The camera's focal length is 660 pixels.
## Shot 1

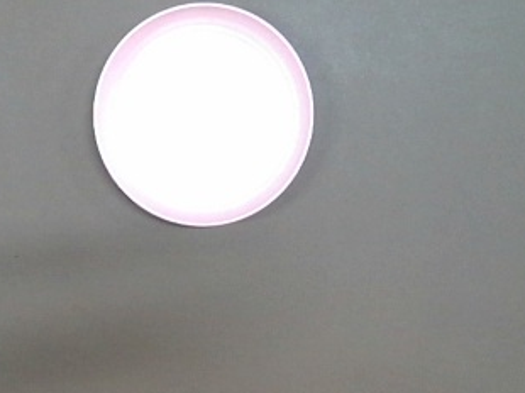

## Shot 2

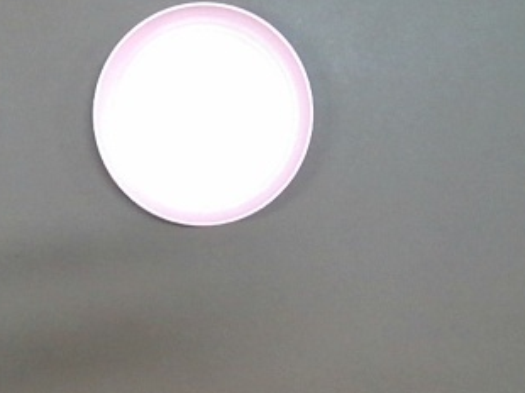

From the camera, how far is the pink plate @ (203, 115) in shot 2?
around 599 millimetres
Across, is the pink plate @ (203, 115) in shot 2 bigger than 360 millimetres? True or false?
false
